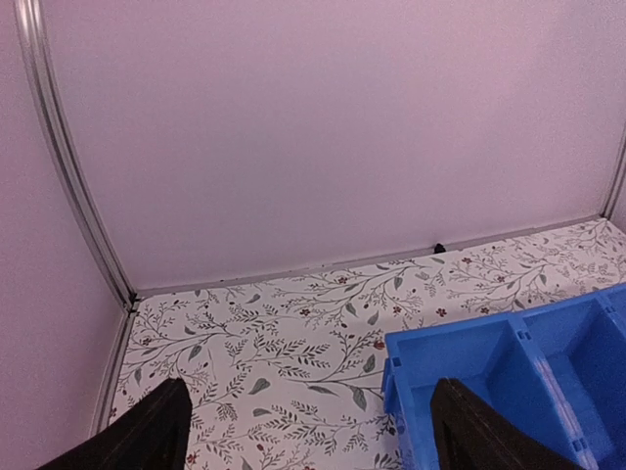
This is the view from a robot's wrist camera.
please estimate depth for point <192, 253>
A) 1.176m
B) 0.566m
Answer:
B
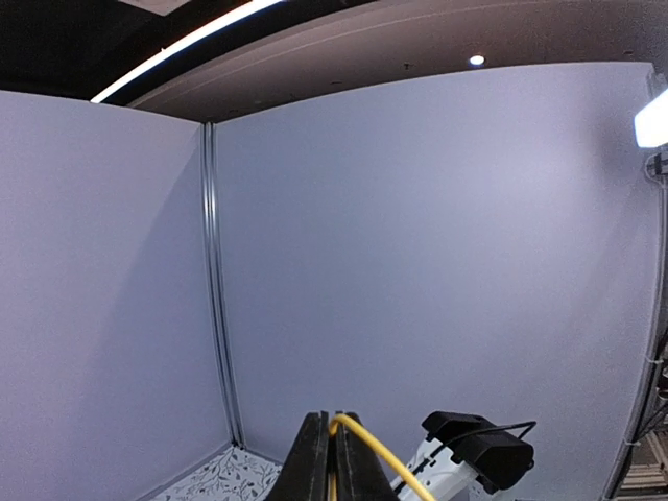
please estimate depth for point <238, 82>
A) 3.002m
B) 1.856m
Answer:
A
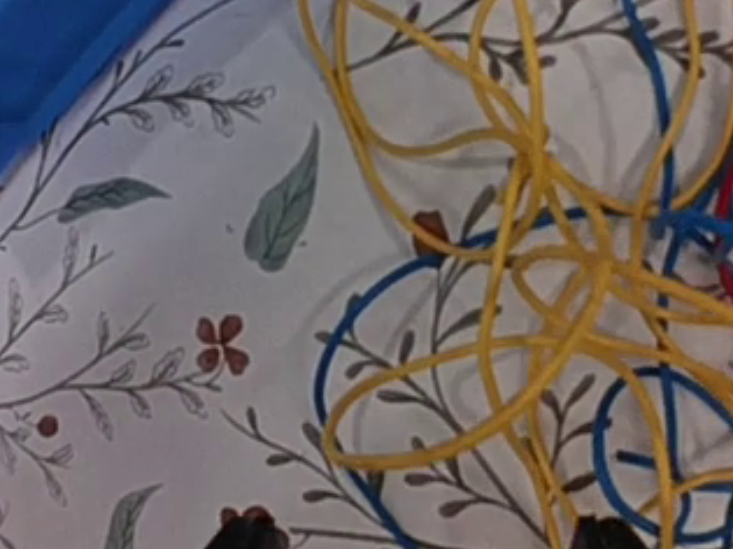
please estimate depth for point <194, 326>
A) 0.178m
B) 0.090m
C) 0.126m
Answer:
A
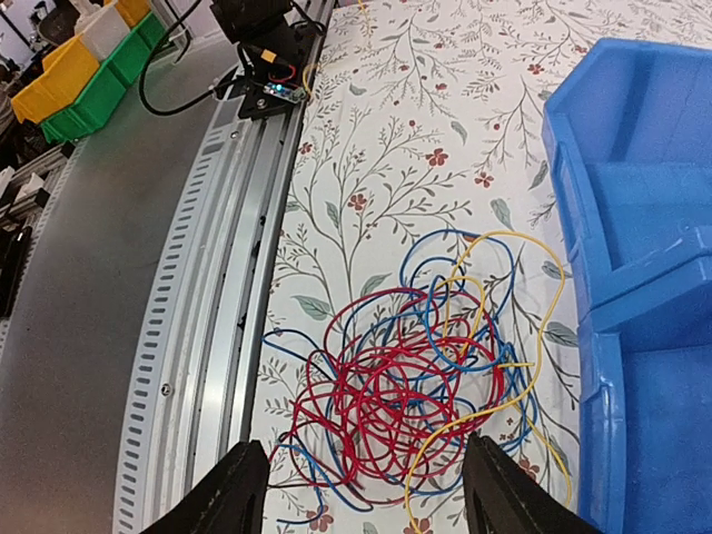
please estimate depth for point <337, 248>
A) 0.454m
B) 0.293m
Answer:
B
